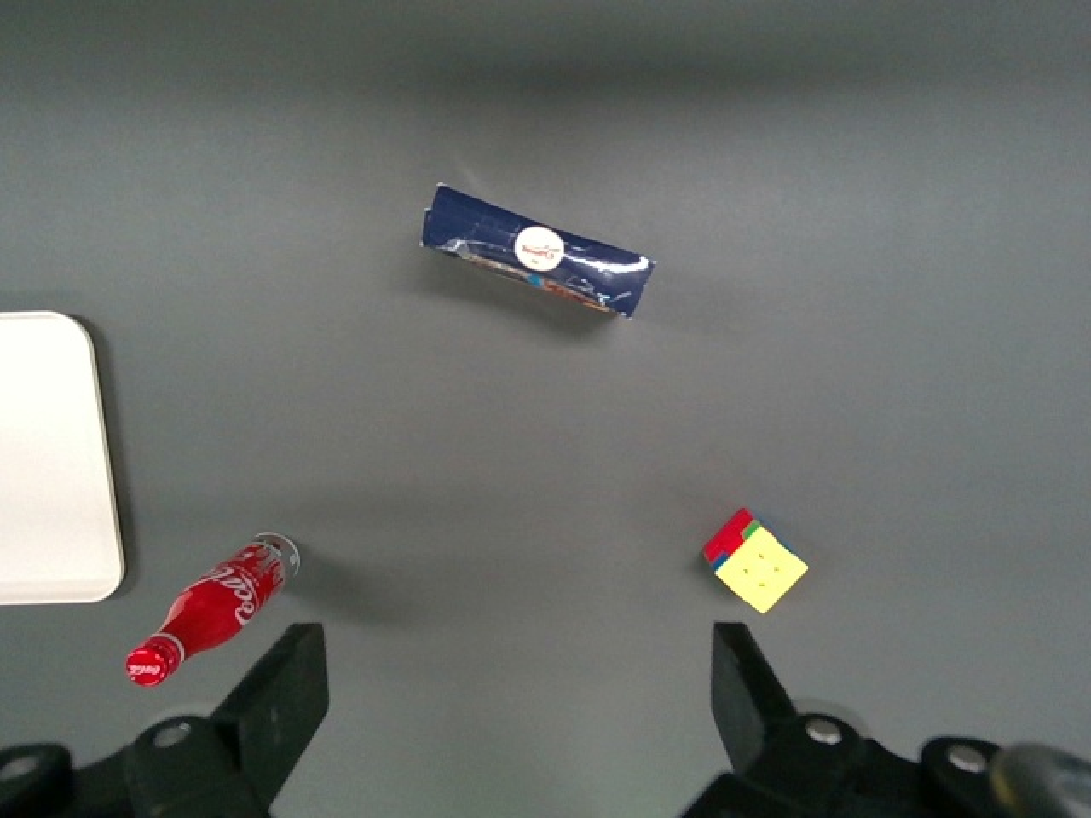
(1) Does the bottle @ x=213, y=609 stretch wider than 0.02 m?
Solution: Yep
